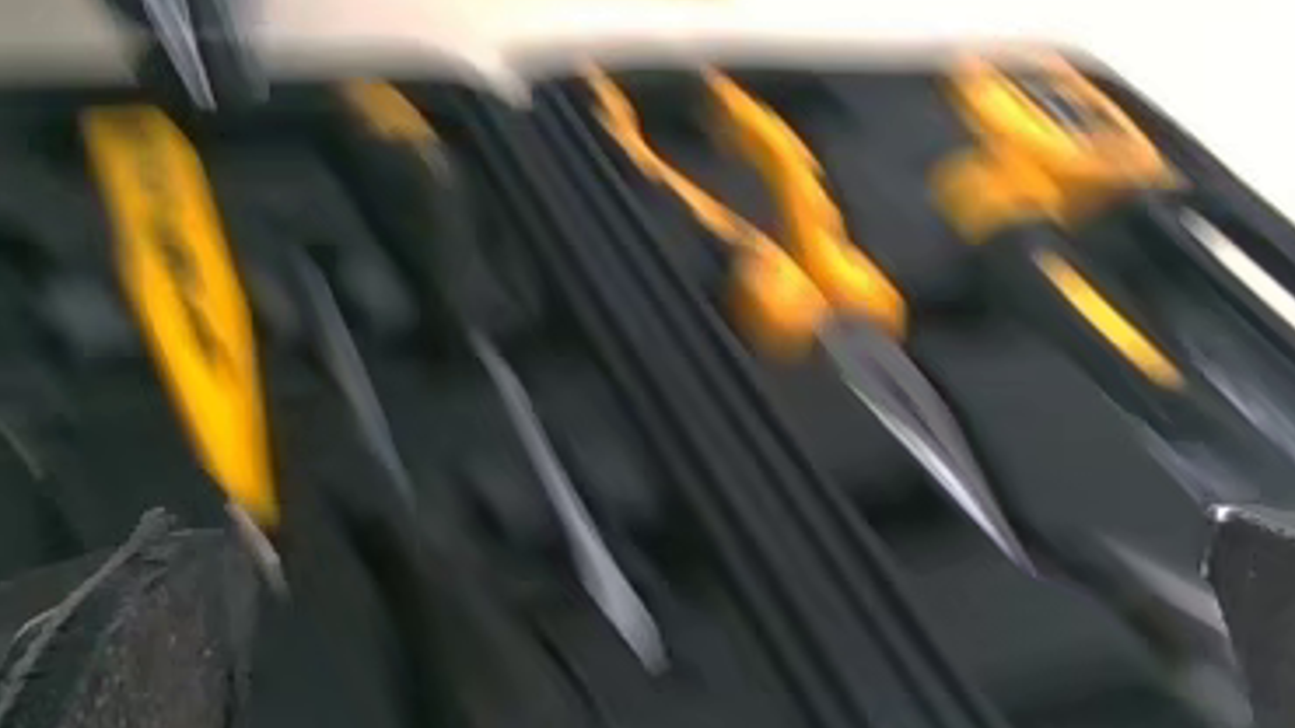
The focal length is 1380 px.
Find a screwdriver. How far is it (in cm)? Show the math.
Position in the image: (173, 257)
Edges: (160, 361), (250, 332)
Apparent size = √((250 − 160)² + (361 − 332)²) = 95 px
True size ≈ 1.8 cm
Distance from the camera = focal length × true size ÷ apparent size = 1380 × 1.8 ÷ 95 = 26.1 cm
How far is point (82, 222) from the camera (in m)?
0.268
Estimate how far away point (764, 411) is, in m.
0.250
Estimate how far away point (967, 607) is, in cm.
22.8
